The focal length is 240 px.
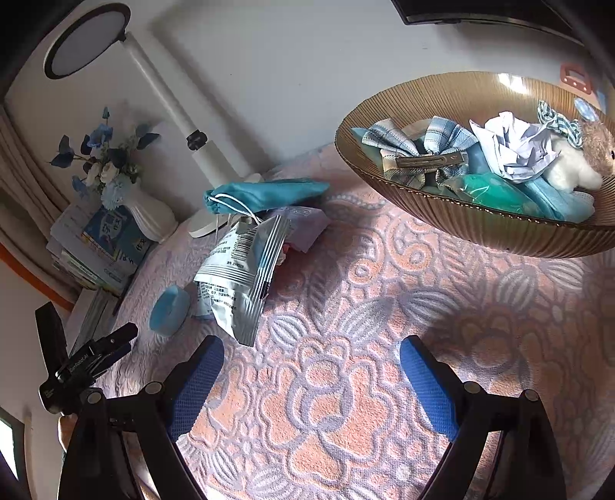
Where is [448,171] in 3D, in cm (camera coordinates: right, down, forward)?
(9.4, -6.9, 13.1)

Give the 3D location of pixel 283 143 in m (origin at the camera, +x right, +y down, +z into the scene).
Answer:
(-0.049, -0.238, 0.391)

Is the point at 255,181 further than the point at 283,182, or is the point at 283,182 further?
the point at 255,181

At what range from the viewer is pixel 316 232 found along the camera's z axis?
0.202 metres

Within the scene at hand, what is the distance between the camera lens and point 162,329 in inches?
9.26

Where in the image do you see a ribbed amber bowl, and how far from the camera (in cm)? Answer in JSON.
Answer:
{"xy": [499, 230], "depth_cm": 6.6}

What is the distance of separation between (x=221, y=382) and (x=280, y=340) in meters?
0.064

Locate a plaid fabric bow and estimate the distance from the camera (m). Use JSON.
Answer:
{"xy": [446, 136], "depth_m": 0.129}

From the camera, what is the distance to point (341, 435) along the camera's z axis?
4.22 inches

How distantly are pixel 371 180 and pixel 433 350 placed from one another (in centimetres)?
9.6

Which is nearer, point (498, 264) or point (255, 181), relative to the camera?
point (498, 264)

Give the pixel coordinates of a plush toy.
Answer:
[575,161]

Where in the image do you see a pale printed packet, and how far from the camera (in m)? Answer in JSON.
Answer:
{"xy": [245, 269], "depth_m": 0.152}

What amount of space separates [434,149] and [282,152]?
335 millimetres

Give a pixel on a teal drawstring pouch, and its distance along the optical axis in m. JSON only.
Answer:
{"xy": [269, 194], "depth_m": 0.208}

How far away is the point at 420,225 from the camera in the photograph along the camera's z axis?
6.42 inches

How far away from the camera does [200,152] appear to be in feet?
1.095

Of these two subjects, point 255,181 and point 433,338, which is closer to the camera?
point 433,338

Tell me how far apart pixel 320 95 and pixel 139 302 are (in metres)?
0.477

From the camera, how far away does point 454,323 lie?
0.112 metres

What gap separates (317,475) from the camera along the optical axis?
0.314 ft

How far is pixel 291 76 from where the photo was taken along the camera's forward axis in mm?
285
